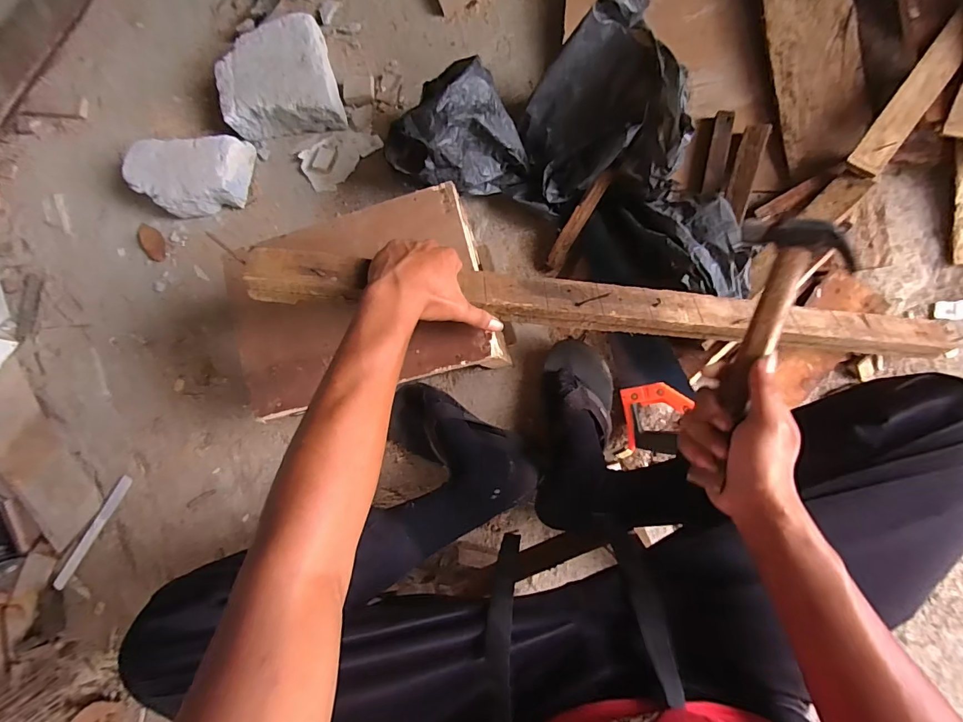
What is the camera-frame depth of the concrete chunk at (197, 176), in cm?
80.2
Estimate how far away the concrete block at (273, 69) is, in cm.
79.1
